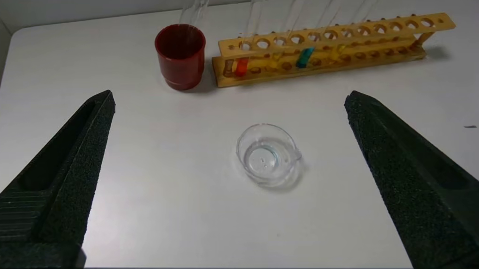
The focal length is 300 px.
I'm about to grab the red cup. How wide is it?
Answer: approximately 0.07 m
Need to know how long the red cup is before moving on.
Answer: approximately 0.11 m
